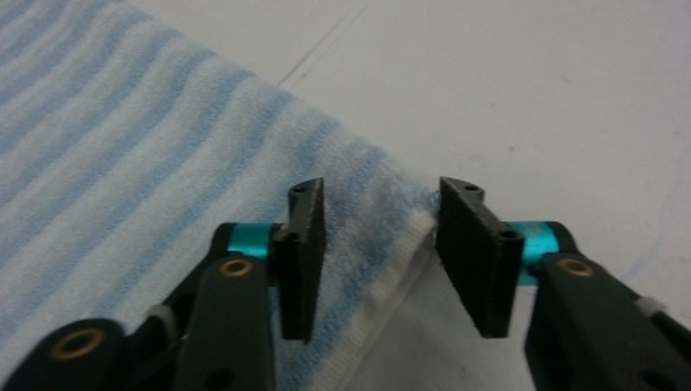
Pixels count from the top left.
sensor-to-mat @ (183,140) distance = 4.4 inches.
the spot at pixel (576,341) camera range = 2.1 inches.
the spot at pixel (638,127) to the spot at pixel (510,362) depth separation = 1.0 inches.
